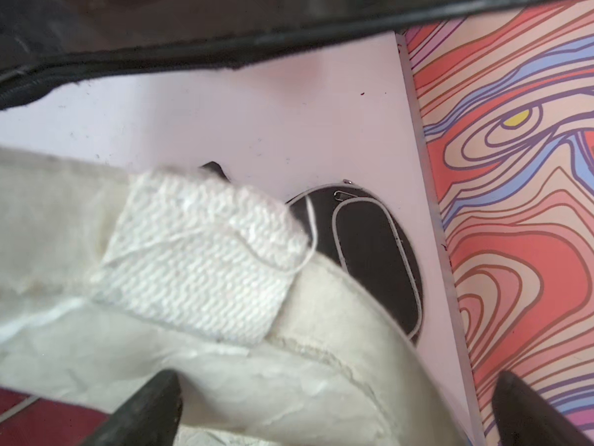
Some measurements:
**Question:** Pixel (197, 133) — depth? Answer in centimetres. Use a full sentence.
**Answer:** In this image, the depth of pixel (197, 133) is roughly 36 centimetres.

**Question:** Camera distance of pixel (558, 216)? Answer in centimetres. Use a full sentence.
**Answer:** Seen from the camera, pixel (558, 216) lies at a depth of 35 centimetres.

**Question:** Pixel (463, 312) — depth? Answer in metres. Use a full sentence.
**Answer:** The camera is separated from pixel (463, 312) by 0.46 metres.

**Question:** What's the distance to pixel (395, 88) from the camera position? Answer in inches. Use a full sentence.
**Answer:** The z-distance from the camera to pixel (395, 88) is 20 inches.

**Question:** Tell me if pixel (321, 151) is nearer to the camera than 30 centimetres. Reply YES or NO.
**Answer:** NO

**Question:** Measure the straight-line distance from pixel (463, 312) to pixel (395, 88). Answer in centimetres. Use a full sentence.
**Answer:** The straight-line distance between pixel (463, 312) and pixel (395, 88) is 33 centimetres.

